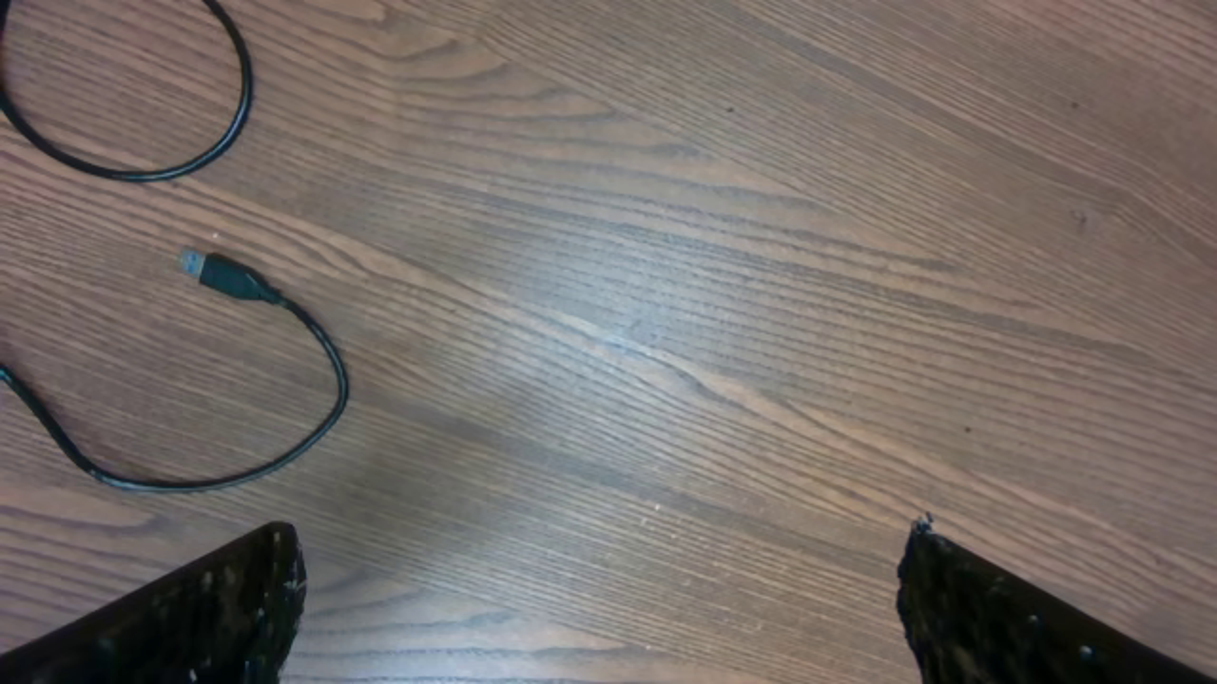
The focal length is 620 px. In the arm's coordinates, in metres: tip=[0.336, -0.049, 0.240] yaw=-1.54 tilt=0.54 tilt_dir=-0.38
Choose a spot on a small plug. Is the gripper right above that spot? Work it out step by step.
Small plug: pixel (221, 274)
Going straight down, the gripper lands at: (502, 419)
Error right in the image ≈ -0.137 m
Error up in the image ≈ 0.073 m
Image right, in the arm's axes = (cos(yaw), sin(yaw)) = (cos(-1.54), sin(-1.54)) = (0.031, -1.000)
Image up, in the arm's axes = (-sin(yaw), cos(yaw)) = (1.000, 0.031)
Move = error right × image right + error up × image up = -0.137 × (0.031, -1.000) + 0.073 × (1.000, 0.031) = (0.069, 0.139) m
Target = tip + move = (0.336, -0.049) + (0.069, 0.139) = (0.405, 0.090) m
Distance to move = √(0.069² + 0.139²) = 0.155 m
Lined up (within 0.02 m)? 0.155 ≥ 0.02, so no
